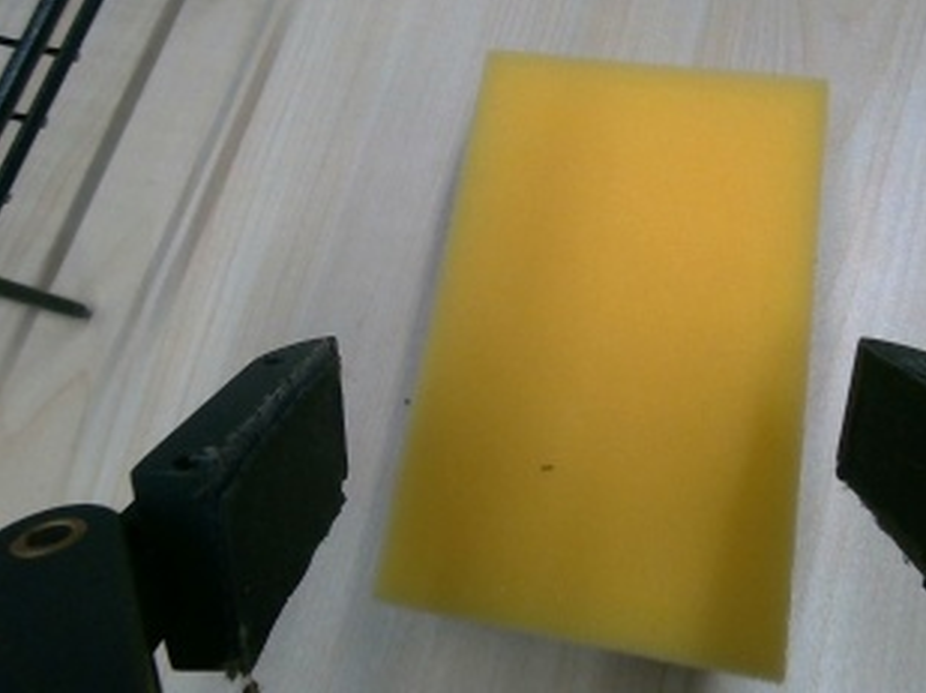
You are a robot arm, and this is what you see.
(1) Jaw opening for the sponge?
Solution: 0.068 m
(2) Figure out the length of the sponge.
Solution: 0.107 m
